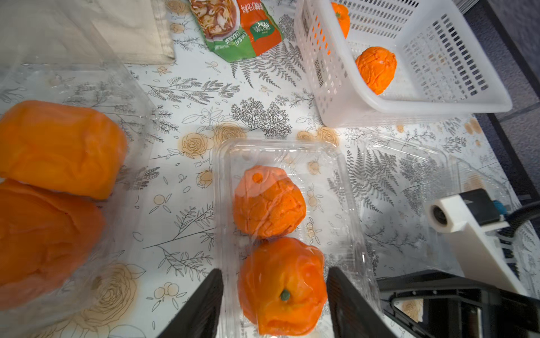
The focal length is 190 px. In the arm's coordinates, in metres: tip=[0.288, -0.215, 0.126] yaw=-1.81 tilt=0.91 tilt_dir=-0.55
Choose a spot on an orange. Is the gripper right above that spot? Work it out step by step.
Orange: pixel (269, 203)
Where the gripper would land: (233, 263)
Error right in the image: about 0.018 m
Error up in the image: about 0.047 m
Image right, in the arm's axes = (cos(yaw), sin(yaw)) = (cos(-1.81), sin(-1.81)) = (-0.237, -0.972)
Image up, in the arm's axes = (-sin(yaw), cos(yaw)) = (0.972, -0.237)
Move = error right * image right + error up * image up = 0.018 * (-0.237, -0.972) + 0.047 * (0.972, -0.237) = (0.041, -0.029) m
New position = tip + move = (0.288, -0.215) + (0.041, -0.029) = (0.329, -0.244) m
Length of the move = sqrt(0.041^2 + (-0.029)^2) = 0.050 m
Lined up (within 0.02 m)? 0.050 >= 0.02, so no
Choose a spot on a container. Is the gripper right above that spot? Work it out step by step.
Container: pixel (312, 162)
Where the gripper would land: (233, 263)
Error right in the image: about 0.100 m
Error up in the image: about 0.115 m
Image right, in the arm's axes = (cos(yaw), sin(yaw)) = (cos(-1.81), sin(-1.81)) = (-0.237, -0.972)
Image up, in the arm's axes = (-sin(yaw), cos(yaw)) = (0.972, -0.237)
Move = error right * image right + error up * image up = 0.100 * (-0.237, -0.972) + 0.115 * (0.972, -0.237) = (0.088, -0.124) m
New position = tip + move = (0.288, -0.215) + (0.088, -0.124) = (0.376, -0.339) m
Length of the move = sqrt(0.088^2 + (-0.124)^2) = 0.152 m
Lined up (within 0.02 m)? 0.152 >= 0.02, so no
